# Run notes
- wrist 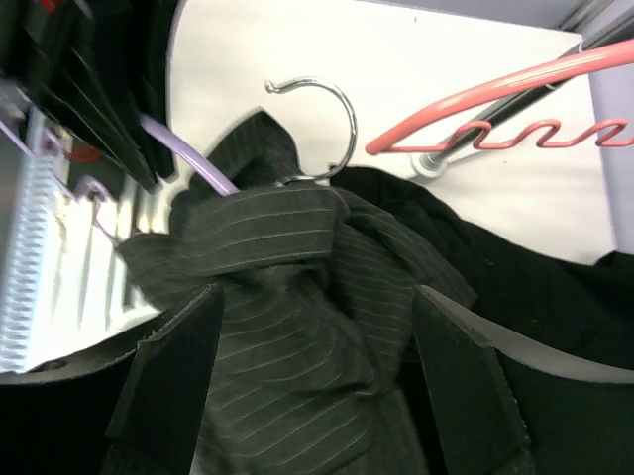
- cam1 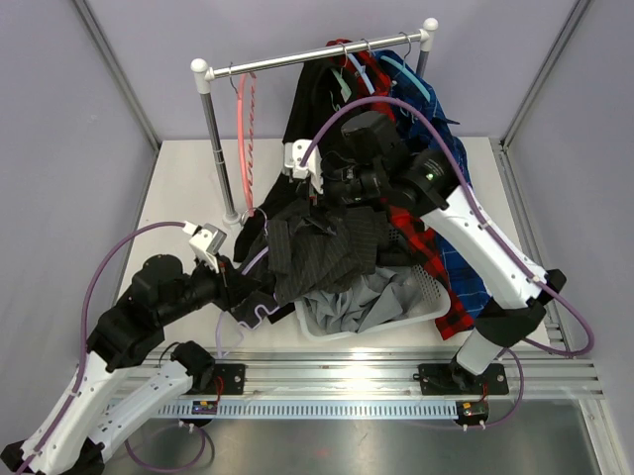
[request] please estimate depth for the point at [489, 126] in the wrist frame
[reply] 40.7 cm
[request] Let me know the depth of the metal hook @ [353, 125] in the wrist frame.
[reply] 57.2 cm
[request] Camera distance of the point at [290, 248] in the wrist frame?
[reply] 21.1 cm
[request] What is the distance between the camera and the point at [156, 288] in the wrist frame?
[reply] 25.5 cm
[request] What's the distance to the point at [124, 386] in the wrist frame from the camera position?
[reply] 7.4 cm
